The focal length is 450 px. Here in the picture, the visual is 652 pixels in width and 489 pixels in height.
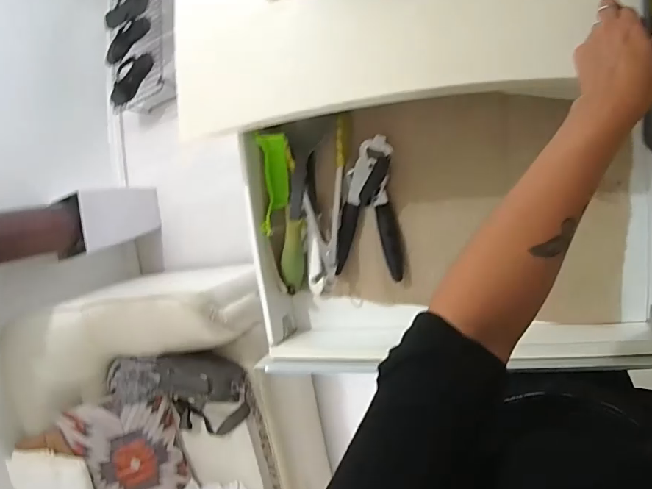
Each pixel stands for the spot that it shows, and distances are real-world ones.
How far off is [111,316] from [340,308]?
726mm

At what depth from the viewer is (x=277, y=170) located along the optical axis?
2.150ft

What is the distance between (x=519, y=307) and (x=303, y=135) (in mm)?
395

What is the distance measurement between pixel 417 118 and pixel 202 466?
3.991ft

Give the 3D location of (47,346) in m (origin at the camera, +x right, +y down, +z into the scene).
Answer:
(-0.832, 0.254, 1.122)

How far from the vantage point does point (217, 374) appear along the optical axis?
1065 millimetres

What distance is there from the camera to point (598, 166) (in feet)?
0.910

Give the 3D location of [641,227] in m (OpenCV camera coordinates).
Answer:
(0.399, -0.037, 0.479)

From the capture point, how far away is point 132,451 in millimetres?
1123

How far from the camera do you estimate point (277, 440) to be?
116.2 cm

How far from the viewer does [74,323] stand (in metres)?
1.127

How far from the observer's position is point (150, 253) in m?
1.731

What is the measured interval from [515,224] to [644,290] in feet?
1.182

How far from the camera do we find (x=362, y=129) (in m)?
0.601

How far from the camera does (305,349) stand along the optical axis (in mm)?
662

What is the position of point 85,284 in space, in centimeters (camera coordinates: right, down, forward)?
(-90.3, 11.4, 151.4)

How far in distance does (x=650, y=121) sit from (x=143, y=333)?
1.107 meters
